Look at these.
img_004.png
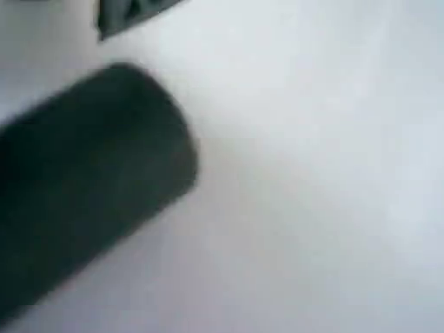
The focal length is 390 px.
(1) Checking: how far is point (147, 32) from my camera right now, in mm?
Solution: 127 mm
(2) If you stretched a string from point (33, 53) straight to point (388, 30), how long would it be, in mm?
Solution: 117 mm
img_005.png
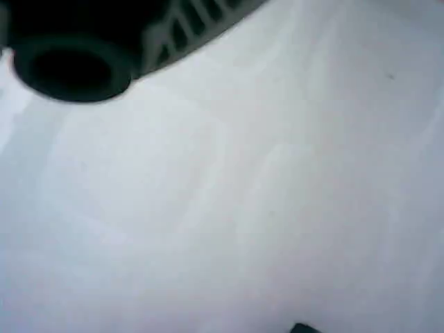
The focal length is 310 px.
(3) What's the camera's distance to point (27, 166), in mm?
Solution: 183 mm
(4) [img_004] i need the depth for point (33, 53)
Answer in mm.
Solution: 132 mm
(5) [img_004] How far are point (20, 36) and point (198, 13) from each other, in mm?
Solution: 60 mm
